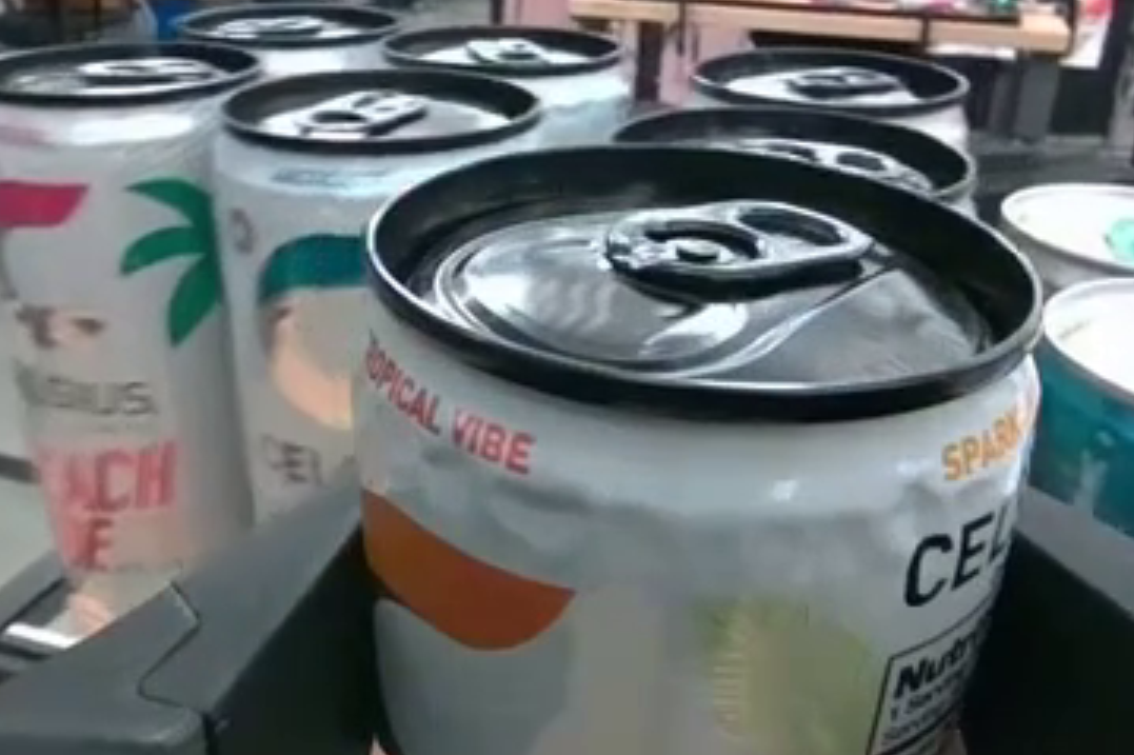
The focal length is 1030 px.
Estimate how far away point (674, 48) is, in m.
3.00
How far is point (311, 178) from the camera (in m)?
0.15
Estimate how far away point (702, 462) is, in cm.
6.8
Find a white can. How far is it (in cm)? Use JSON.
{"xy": [680, 500], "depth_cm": 6.8}
